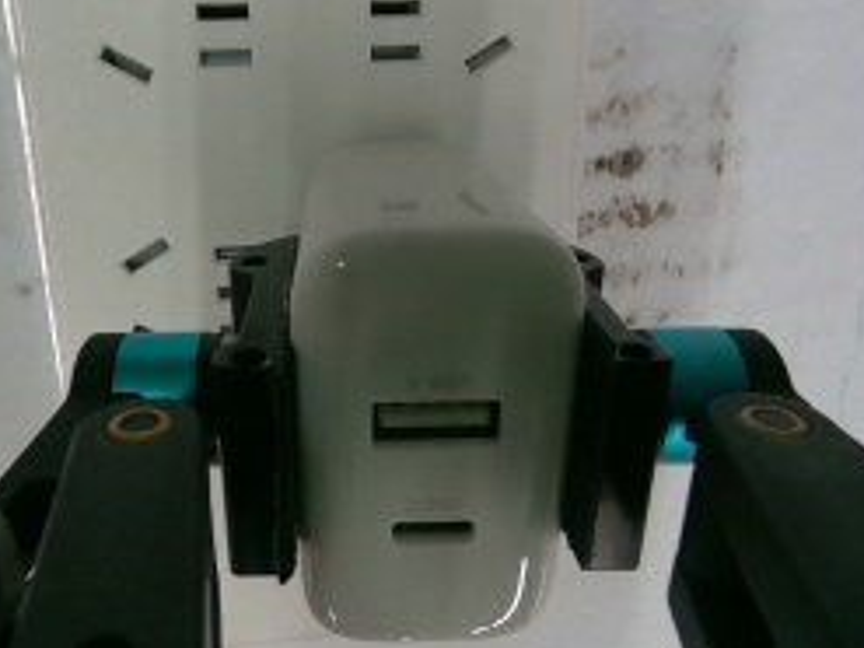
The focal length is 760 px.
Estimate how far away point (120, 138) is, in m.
0.113
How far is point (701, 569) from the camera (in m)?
0.074
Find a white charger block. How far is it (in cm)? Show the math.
Pixel: (435, 295)
Opposite edges: (299, 392), (571, 392)
Span in pixels = 571 − 299 = 272 px
Actual span ≈ 3.0 cm
Depth = focal length × actual span ÷ span in pixels = 760 × 3.0 ÷ 272 = 8.4 cm
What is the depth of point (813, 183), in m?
0.160
